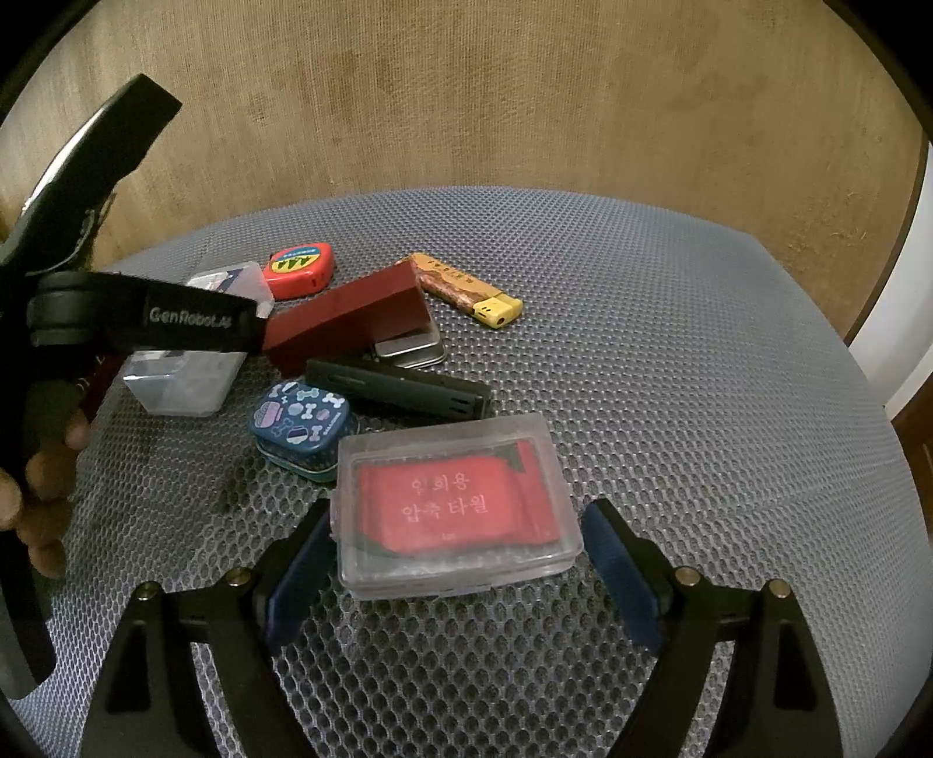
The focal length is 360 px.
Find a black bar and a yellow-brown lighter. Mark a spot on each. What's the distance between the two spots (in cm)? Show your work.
Black bar: at (403, 388), depth ≈ 13.6 cm
Yellow-brown lighter: at (467, 289), depth ≈ 19.4 cm
Gap in the image plane ≈ 6.2 cm
Depth gap = 19.4 - 13.6 = 5.8 cm
Straight-line distance = √(gap in the image plane² + depth gap²) = √(6.2² + 5.8²) = 8.5 cm
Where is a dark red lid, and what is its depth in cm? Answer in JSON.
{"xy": [350, 315], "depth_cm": 14.7}
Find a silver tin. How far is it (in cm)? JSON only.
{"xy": [409, 350], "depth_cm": 16.2}
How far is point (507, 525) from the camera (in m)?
0.096
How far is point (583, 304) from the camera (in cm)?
20.5
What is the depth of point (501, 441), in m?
0.113
